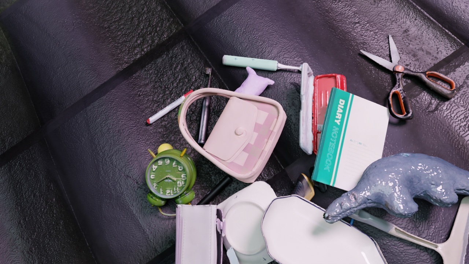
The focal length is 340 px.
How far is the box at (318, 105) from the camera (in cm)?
74.9
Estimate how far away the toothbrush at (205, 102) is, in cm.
85.8
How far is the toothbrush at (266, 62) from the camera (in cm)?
85.4
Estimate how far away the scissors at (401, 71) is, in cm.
76.4
